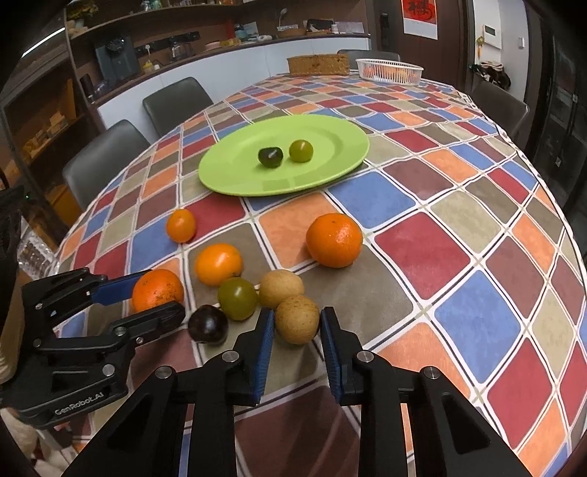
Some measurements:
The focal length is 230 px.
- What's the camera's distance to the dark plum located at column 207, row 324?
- 129 millimeters
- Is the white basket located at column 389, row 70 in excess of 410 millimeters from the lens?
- yes
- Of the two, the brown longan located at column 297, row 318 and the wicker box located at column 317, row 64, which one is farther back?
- the wicker box
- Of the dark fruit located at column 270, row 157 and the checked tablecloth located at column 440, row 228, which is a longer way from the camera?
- the dark fruit
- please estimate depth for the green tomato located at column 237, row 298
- 138 millimeters
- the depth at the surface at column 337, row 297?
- 151 millimeters
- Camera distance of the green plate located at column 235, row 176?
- 248 millimeters
